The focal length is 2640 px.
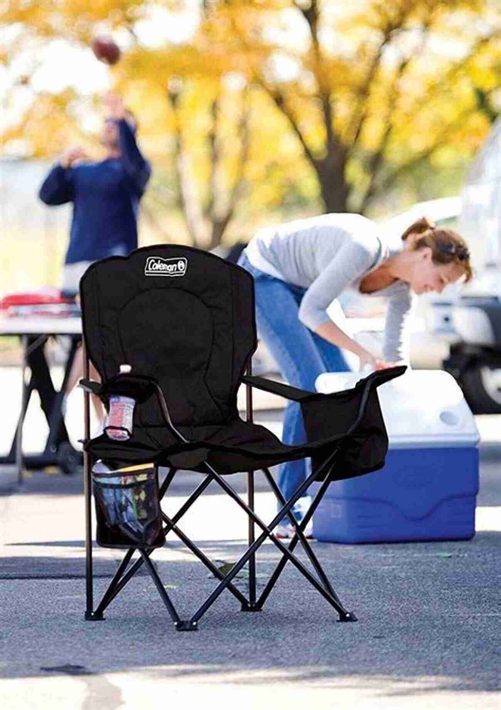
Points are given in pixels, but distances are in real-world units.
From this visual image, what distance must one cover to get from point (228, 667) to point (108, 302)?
71.8 inches

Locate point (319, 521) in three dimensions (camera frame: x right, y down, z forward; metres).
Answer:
(0.29, 0.71, 11.20)

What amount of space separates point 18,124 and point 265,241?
22653 mm

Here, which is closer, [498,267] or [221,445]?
[221,445]

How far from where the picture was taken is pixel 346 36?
102 ft

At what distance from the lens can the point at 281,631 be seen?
8044 mm

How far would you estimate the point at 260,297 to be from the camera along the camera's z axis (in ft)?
37.0

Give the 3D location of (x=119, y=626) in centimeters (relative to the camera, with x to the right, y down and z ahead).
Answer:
(-40, 84, 818)

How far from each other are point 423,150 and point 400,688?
27879 mm

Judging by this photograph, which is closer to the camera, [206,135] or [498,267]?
[498,267]

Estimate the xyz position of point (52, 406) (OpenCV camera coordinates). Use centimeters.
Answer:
(-112, 29, 1491)

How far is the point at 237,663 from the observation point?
7.34 metres

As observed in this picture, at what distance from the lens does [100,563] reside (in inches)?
399

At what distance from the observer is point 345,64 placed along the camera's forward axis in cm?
3105

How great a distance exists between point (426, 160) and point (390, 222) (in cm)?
2509

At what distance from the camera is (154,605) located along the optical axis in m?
8.78

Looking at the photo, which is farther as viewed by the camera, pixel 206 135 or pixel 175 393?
pixel 206 135

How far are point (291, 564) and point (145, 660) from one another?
2.91 meters

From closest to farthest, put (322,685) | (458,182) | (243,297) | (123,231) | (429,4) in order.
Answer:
(322,685) → (243,297) → (123,231) → (429,4) → (458,182)

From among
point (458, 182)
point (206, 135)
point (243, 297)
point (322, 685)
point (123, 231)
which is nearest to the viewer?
point (322, 685)

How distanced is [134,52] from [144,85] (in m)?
0.95

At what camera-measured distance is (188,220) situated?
3913cm

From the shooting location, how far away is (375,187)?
35982 mm
